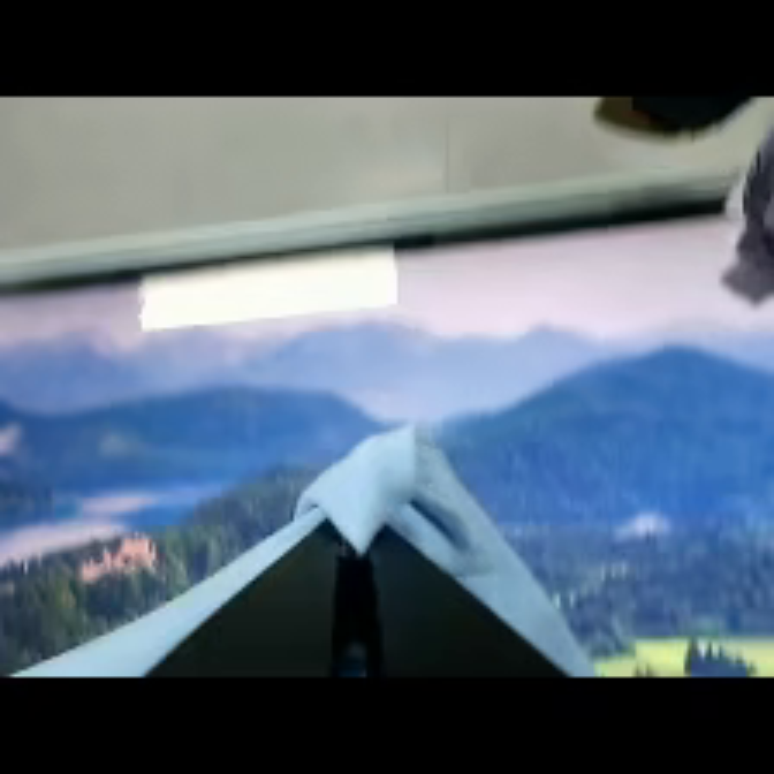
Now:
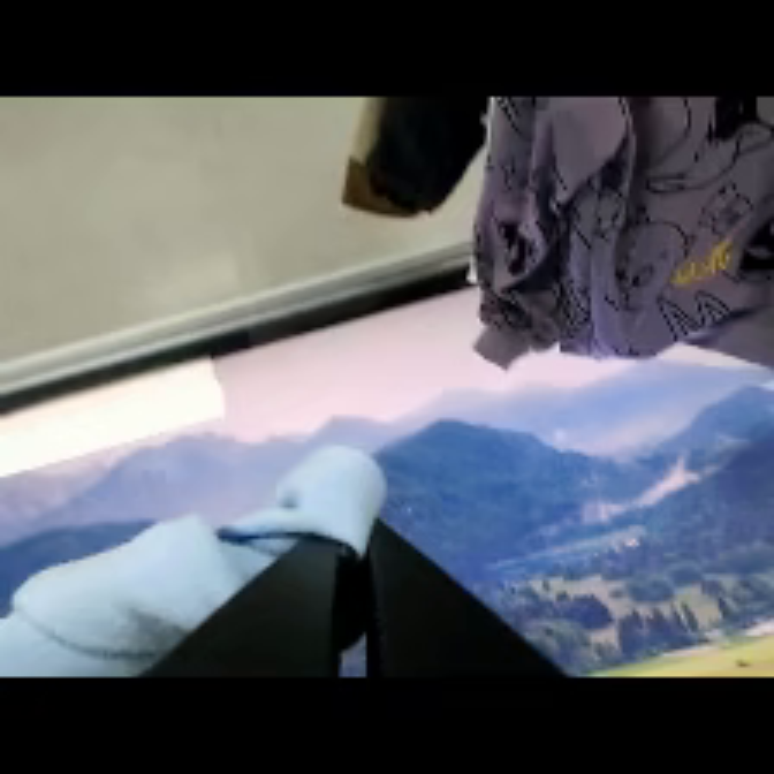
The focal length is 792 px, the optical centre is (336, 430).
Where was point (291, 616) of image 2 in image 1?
on the gripper
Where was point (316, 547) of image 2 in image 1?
on the gripper
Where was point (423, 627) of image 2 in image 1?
on the gripper
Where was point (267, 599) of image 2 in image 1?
on the gripper
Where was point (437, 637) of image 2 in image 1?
on the gripper
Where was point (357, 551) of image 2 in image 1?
on the gripper
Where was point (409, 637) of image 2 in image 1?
on the gripper
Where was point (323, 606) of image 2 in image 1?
on the gripper
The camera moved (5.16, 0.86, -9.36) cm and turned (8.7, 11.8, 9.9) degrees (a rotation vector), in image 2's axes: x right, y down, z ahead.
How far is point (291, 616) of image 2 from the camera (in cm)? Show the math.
Same point in image 1: it moves with the camera, so can't triangulate
Depth ≈ 11.3 cm
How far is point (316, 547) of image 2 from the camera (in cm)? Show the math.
Same point in image 1: it moves with the camera, so can't triangulate
Depth ≈ 14.2 cm
